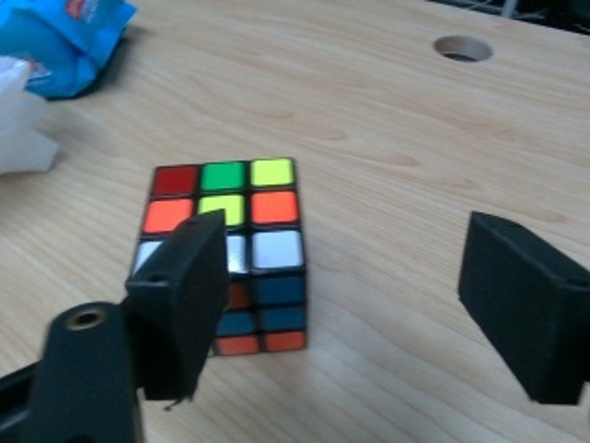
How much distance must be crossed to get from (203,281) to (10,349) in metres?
0.141

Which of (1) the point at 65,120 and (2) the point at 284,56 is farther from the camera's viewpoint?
(2) the point at 284,56

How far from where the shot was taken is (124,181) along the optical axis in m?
0.236

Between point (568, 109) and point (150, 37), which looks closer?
point (568, 109)

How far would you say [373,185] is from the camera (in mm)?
229

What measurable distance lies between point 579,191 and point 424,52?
177 millimetres

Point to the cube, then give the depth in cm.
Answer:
(229,198), 14.4 cm

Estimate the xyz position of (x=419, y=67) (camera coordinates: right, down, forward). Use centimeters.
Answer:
(10.0, -12.4, 31.8)

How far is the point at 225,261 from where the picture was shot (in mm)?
93

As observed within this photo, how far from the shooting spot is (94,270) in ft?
0.637

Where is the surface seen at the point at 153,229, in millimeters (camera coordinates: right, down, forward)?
(-42, 2, 120)

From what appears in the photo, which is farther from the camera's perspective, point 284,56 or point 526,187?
point 284,56

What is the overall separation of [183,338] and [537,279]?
0.063 m

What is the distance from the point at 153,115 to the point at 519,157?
0.241 metres

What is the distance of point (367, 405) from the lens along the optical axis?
0.493 feet

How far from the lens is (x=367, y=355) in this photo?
6.42 inches

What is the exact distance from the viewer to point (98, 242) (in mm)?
206

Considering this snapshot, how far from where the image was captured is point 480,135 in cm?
25.8
